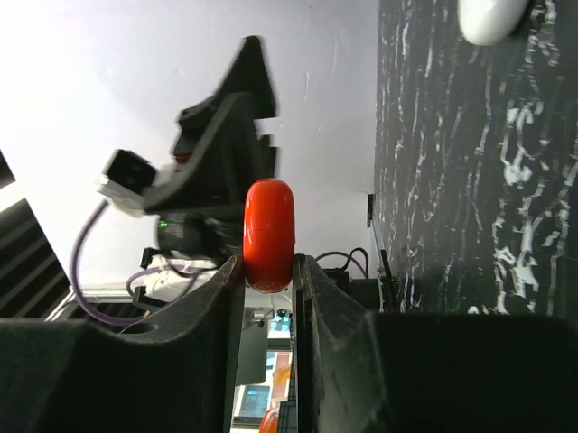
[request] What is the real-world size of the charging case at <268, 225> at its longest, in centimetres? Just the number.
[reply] 4.5
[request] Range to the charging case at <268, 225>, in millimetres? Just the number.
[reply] 133
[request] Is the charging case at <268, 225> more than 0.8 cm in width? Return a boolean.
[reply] True
